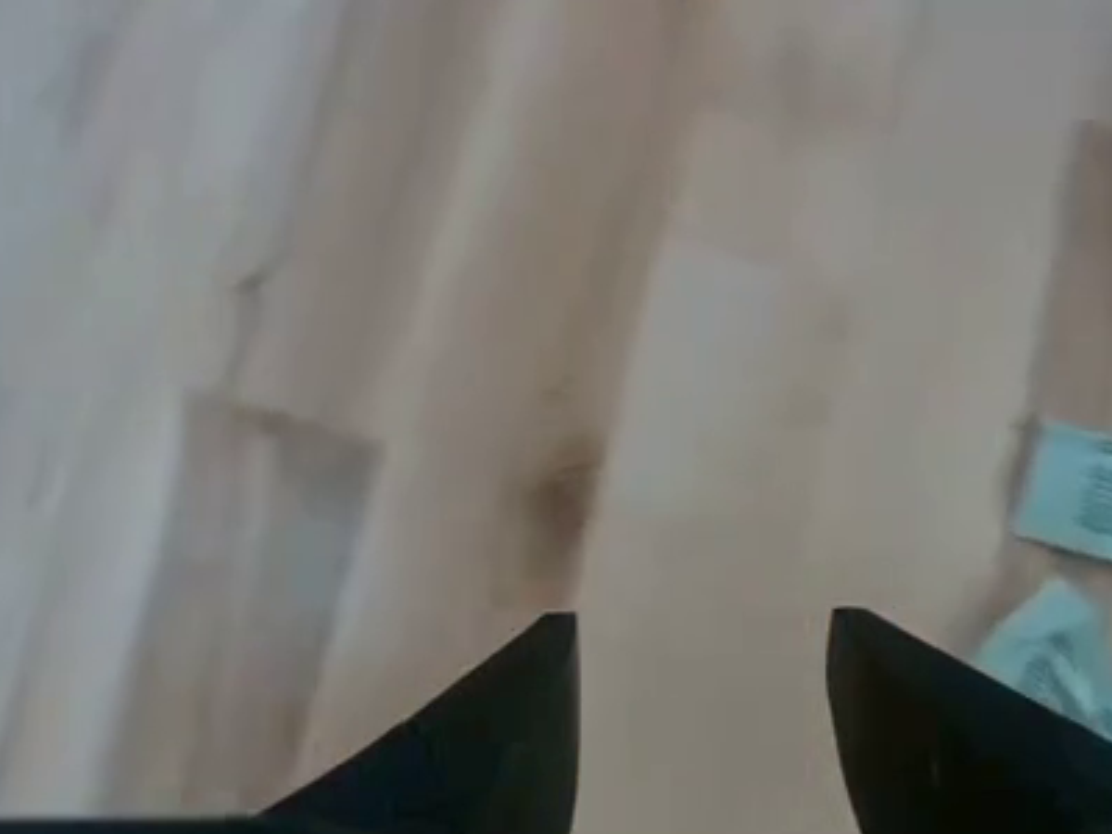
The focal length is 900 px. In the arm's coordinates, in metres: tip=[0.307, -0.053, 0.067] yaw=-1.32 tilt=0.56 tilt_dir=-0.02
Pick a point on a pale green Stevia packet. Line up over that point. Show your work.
Pale green Stevia packet: pixel (1043, 654)
Where the gripper would land: (617, 659)
Offset right in the picture ≈ 0.095 m
Offset up in the picture ≈ 0.000 m
Picture right, in the arm's axes = (cos(yaw), sin(yaw)) = (cos(-1.32), sin(-1.32)) = (0.248, -0.969)
Picture up, in the arm's axes = (-sin(yaw), cos(yaw)) = (0.969, 0.248)
Move = offset right · picture right + offset up · picture up = 0.095 · (0.248, -0.969) + 0.000 · (0.969, 0.248) = (0.024, -0.092) m
New position = tip + move = (0.307, -0.053) + (0.024, -0.092) = (0.331, -0.145) m
Distance to move = √(0.024² + (-0.092)²) = 0.095 m
Lined up to begin with (within 0.02 m)? 0.095 ≥ 0.02, so no
